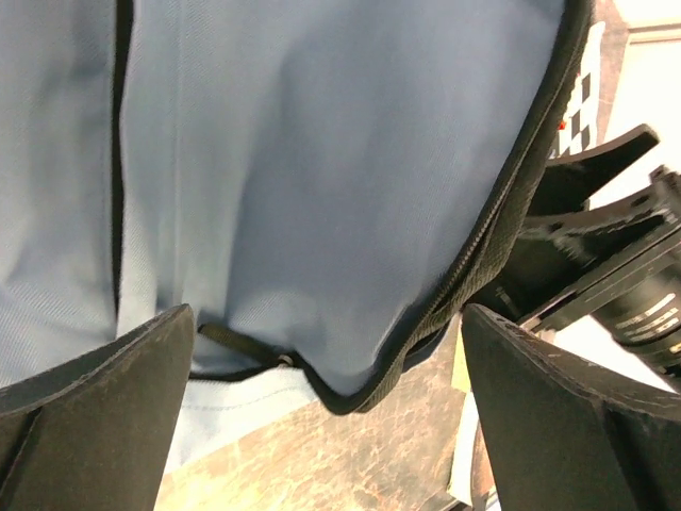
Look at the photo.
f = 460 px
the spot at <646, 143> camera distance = 250 mm
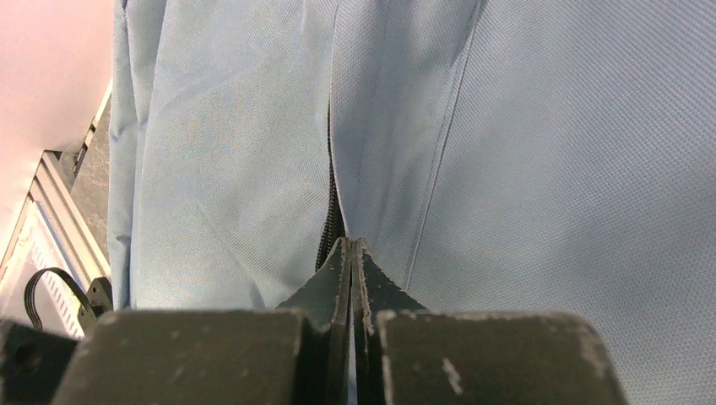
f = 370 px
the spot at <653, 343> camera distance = 117 mm
